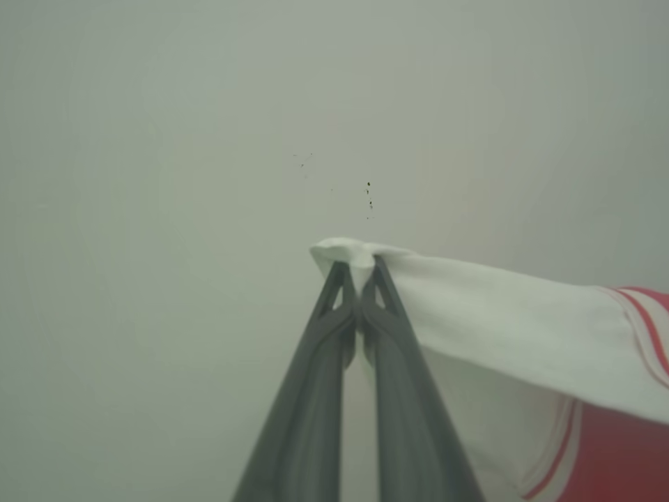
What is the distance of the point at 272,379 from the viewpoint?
44.4 centimetres

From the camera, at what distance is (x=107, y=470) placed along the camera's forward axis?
42.3cm

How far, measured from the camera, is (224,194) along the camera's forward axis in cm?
42.4

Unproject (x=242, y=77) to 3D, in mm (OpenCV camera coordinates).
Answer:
(-108, -206, 407)

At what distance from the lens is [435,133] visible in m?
0.457

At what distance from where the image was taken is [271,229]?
435 mm

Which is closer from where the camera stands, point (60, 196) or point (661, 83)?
point (60, 196)

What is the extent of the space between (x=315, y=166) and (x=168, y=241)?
196mm

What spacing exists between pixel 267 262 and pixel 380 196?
0.554 ft

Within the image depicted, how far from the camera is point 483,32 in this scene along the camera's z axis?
43.6 centimetres

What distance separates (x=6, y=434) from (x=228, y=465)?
0.822 ft

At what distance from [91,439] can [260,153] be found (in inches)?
15.42

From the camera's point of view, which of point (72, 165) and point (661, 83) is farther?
point (661, 83)

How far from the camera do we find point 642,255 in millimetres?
516

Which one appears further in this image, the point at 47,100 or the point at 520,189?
the point at 520,189

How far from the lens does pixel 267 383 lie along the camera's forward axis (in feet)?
1.456

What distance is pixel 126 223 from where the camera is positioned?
1.351 feet

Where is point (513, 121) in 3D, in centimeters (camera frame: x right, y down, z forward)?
(26.3, -19.1, 47.1)

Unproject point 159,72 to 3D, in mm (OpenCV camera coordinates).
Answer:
(-196, -201, 392)

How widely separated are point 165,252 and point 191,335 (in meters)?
0.103

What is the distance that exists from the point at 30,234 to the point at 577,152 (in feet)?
2.404
